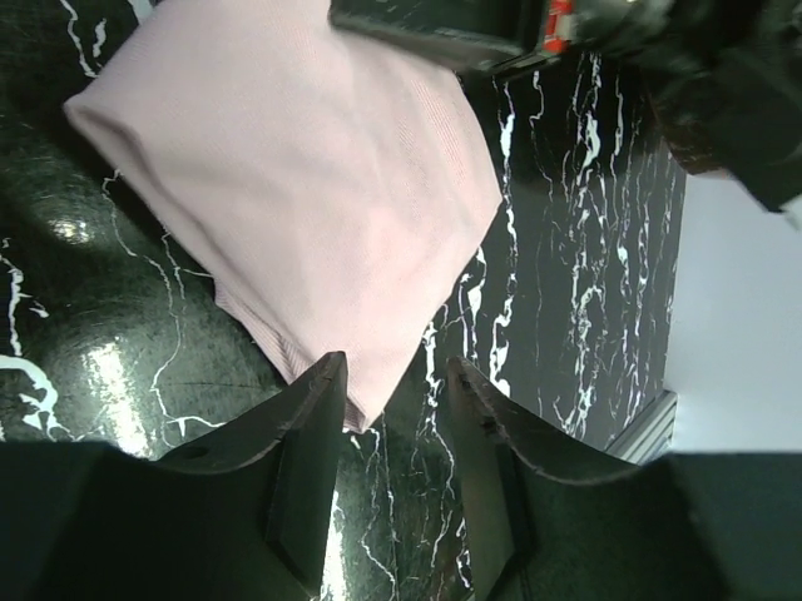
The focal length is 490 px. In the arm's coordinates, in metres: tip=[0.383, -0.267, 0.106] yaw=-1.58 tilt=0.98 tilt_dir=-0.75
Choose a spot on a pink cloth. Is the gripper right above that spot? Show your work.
Pink cloth: at (313, 159)
Spot straight below the gripper: (291, 332)
Offset right in the picture ≈ 0.007 m
Offset up in the picture ≈ 0.064 m
Picture right, in the arm's axes = (cos(yaw), sin(yaw)) = (cos(-1.58), sin(-1.58)) = (-0.009, -1.000)
Picture up, in the arm's axes = (-sin(yaw), cos(yaw)) = (1.000, -0.009)
Move = offset right · picture right + offset up · picture up = 0.007 · (-0.009, -1.000) + 0.064 · (1.000, -0.009) = (0.064, -0.008) m
Target = tip + move = (0.383, -0.267) + (0.064, -0.008) = (0.447, -0.275) m
Length of the move = √(0.064² + (-0.008)²) = 0.064 m
Lined up (within 0.02 m)? 0.064 ≥ 0.02, so no
